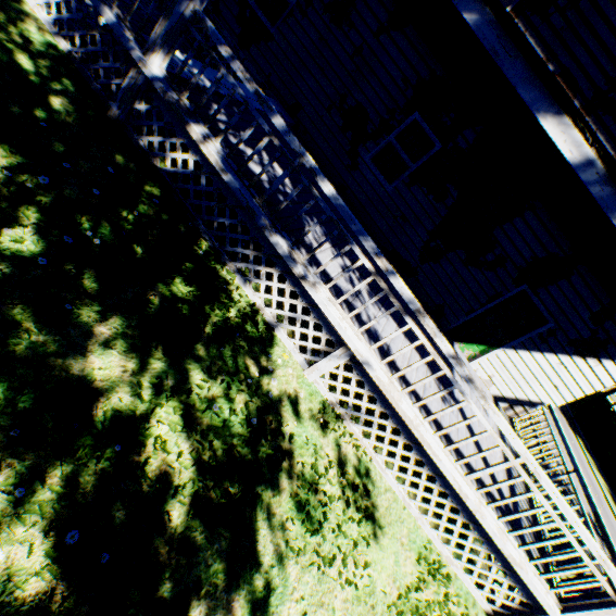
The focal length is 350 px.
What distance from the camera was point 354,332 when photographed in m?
5.00

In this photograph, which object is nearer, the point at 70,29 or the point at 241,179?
the point at 241,179

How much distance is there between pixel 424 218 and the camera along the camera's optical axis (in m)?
8.75

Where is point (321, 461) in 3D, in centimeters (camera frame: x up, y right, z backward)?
(-207, 19, -474)

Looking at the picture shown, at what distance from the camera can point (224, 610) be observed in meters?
2.98

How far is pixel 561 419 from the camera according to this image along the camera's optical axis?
24672 millimetres

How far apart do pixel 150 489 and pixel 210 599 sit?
1.01 metres

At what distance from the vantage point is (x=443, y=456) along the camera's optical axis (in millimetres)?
4999

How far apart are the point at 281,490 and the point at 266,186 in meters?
4.50

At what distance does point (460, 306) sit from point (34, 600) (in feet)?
29.8

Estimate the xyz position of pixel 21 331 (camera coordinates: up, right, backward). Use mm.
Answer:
(-197, -2393, -2992)

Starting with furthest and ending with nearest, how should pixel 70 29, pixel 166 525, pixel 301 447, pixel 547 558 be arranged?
1. pixel 70 29
2. pixel 547 558
3. pixel 301 447
4. pixel 166 525

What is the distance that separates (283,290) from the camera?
6384 mm

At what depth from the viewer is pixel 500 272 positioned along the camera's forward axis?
27.7 ft

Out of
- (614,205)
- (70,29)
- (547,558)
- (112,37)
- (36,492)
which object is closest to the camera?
(36,492)

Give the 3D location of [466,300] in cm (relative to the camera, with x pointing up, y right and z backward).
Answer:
(20, 416, -895)

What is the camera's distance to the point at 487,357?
9.19 meters

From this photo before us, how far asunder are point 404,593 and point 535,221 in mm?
7727

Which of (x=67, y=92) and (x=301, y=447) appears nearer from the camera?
(x=301, y=447)

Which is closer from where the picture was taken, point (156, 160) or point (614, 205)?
point (614, 205)

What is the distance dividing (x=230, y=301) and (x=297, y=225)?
176cm

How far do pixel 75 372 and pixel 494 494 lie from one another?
6.40 meters

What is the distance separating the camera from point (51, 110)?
4602mm
